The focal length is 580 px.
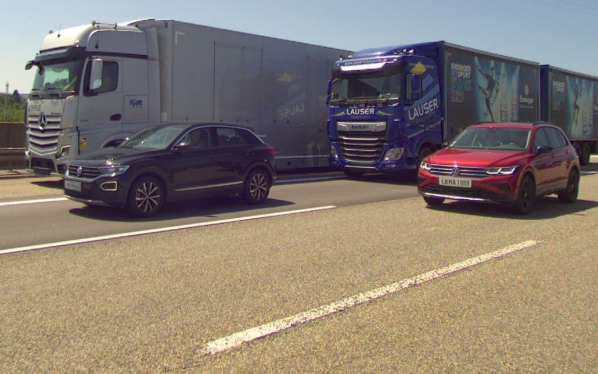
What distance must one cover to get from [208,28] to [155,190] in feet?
23.3

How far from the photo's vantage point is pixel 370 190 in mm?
13858

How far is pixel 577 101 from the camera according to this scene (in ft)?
86.0

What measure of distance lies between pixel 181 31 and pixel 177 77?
1.15 meters

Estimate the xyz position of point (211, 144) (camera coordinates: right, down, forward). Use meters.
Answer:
(-1.56, -0.71, 10.19)

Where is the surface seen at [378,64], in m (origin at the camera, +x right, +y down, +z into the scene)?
(2.13, -3.23, 16.15)

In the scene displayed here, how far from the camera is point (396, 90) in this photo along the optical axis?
16.1 m

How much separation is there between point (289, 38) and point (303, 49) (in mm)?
726

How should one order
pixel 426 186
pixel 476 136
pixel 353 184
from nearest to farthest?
pixel 426 186, pixel 476 136, pixel 353 184

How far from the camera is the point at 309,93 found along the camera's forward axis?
726 inches

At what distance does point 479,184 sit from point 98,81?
803cm

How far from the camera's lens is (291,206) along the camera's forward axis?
422 inches

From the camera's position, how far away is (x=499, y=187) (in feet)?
35.2

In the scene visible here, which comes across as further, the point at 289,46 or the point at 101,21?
the point at 289,46

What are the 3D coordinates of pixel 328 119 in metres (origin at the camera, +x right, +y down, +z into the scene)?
(0.84, -1.90, 17.21)

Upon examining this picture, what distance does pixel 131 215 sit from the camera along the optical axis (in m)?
9.00

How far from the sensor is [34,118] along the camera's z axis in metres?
13.6

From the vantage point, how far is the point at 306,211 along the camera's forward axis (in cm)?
1029

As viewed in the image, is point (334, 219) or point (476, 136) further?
point (476, 136)

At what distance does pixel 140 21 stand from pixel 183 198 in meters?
6.05

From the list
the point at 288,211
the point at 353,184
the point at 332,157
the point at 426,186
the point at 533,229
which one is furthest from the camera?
the point at 332,157

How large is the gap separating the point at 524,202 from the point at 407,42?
7.68 metres

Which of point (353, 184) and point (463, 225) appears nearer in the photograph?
point (463, 225)
